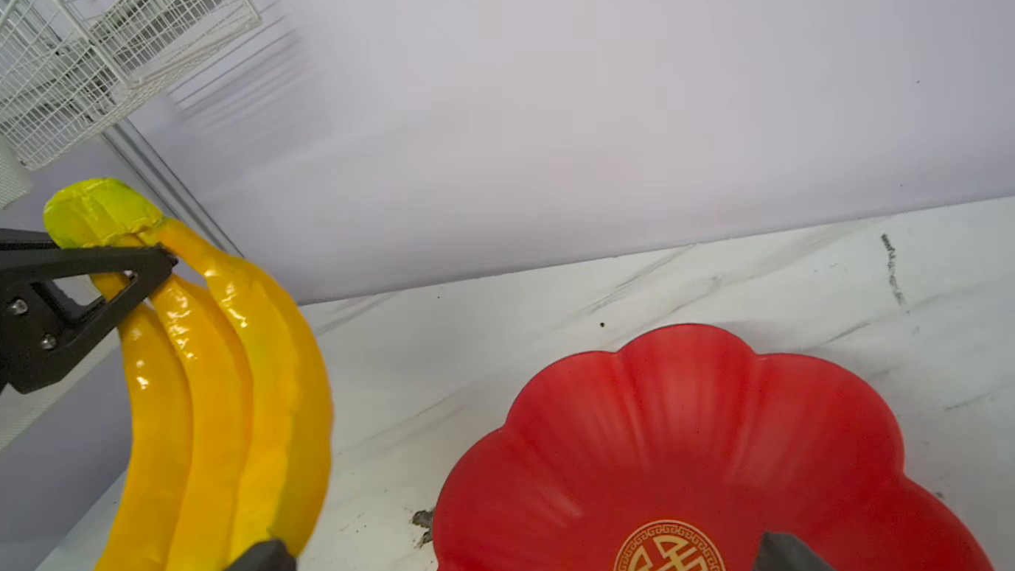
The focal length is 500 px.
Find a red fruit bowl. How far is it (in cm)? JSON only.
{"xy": [685, 444], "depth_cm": 31.0}
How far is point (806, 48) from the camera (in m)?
0.360
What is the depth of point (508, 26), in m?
0.424
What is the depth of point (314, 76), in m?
0.532
